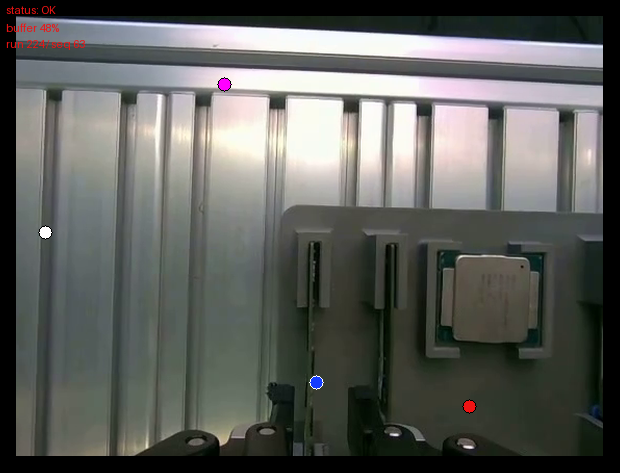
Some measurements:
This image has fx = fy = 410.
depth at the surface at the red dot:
21.2 centimeters
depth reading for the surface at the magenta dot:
22.1 centimeters
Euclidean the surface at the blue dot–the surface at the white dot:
16.3 centimeters
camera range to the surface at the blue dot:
20.8 centimeters
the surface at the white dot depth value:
21.4 centimeters
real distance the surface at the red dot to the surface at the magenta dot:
21.4 centimeters
